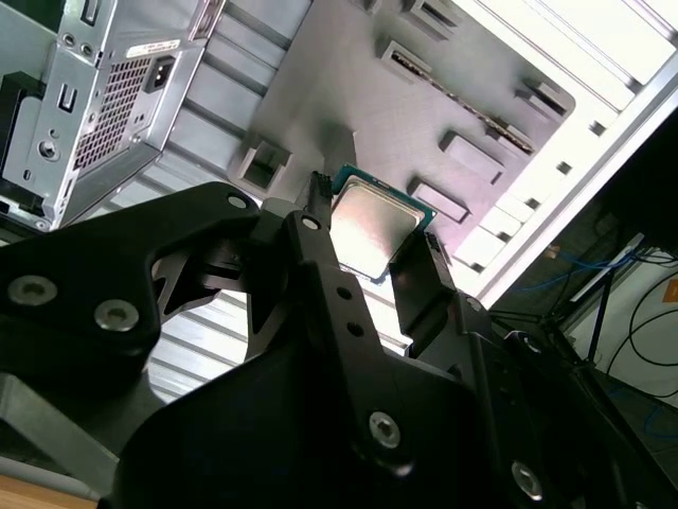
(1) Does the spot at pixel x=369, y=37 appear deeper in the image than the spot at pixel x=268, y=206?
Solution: yes
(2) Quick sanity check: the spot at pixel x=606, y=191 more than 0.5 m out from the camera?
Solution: yes
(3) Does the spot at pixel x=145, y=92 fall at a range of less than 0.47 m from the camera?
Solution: yes
